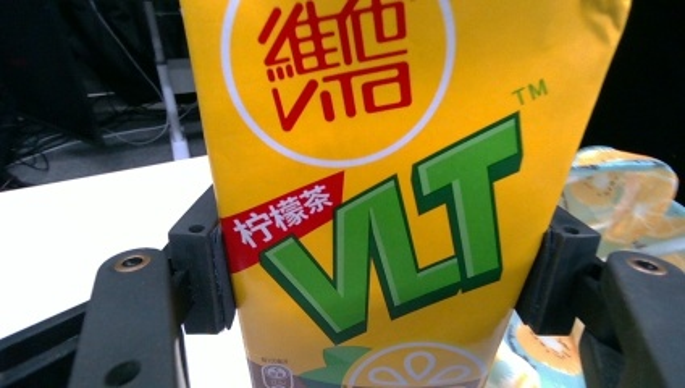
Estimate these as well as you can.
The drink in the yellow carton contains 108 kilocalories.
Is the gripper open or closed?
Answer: The gripper is partly open, with its jaws on either side of the carton.
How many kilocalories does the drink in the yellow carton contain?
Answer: The drink in the yellow carton contains 108 kilocalories.
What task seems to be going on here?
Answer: Gripping a drink carton
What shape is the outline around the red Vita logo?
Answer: A circle
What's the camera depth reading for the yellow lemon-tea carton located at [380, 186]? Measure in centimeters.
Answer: 7.0 centimetres
